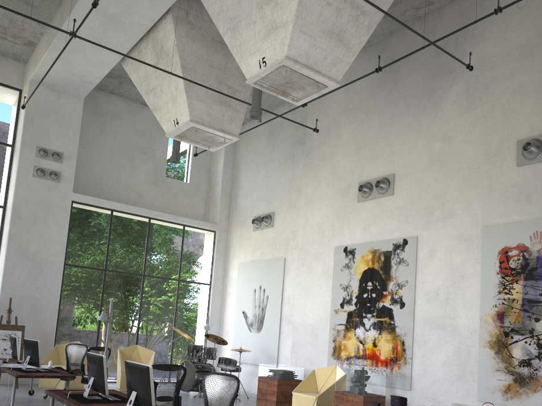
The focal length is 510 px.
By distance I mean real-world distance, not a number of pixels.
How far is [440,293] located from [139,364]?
20.4ft

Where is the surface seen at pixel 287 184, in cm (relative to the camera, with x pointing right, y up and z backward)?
(46, 52, -1486)

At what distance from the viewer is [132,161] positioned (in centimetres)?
1617

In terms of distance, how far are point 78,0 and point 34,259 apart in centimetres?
638

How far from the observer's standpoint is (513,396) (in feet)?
25.6

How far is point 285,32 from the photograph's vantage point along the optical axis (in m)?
8.29

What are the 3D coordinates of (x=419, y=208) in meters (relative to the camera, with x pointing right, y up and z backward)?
(2.96, -0.11, -10.28)

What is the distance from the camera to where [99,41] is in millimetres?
11932

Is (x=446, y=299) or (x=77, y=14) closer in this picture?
(x=446, y=299)

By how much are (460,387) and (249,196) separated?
9.39m

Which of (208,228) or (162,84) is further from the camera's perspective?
(208,228)

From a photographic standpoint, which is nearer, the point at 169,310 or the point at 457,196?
the point at 457,196

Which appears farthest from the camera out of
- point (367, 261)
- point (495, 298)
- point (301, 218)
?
point (301, 218)

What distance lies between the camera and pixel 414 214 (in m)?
10.3

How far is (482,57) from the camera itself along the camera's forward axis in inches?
391

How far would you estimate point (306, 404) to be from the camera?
32.3 feet

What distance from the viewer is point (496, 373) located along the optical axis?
8.11 meters

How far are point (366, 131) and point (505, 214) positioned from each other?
4.17 m

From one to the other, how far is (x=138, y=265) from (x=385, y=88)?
2419 centimetres

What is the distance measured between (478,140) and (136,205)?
33.7 feet

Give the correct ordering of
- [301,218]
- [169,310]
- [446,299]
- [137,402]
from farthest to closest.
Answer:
[169,310], [301,218], [446,299], [137,402]

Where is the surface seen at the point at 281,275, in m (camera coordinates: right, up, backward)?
(0.30, -2.00, -14.07)

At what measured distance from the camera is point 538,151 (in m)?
8.48
